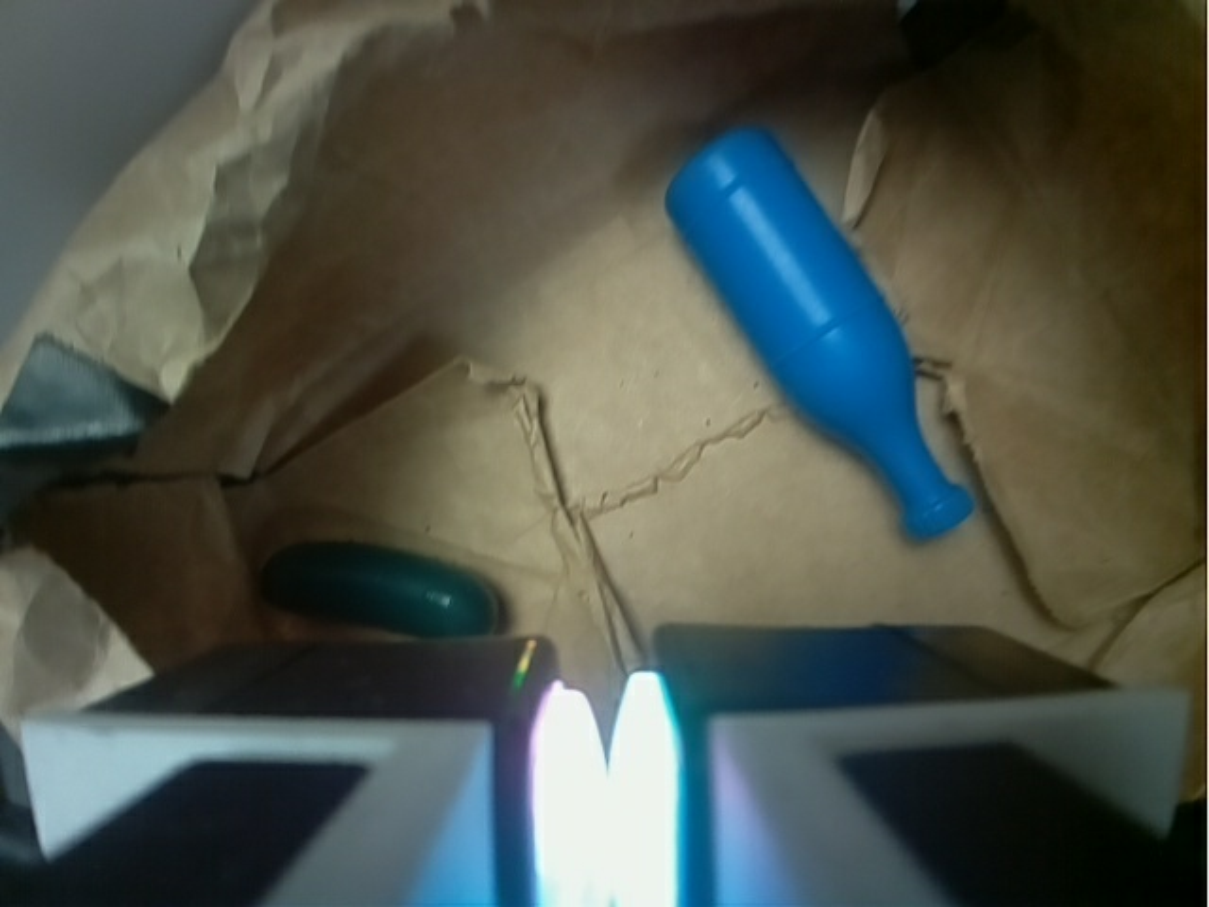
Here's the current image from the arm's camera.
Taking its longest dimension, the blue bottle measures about 111 mm.
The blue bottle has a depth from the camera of 145 mm.
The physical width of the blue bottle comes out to 30 mm.
